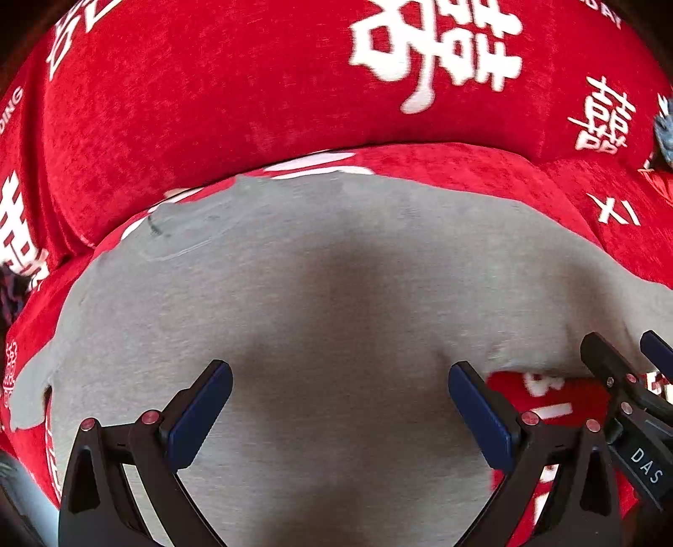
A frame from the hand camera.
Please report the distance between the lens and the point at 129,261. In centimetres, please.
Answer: 21.3
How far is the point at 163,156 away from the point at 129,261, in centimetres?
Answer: 12.1
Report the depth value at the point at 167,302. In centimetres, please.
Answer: 17.6
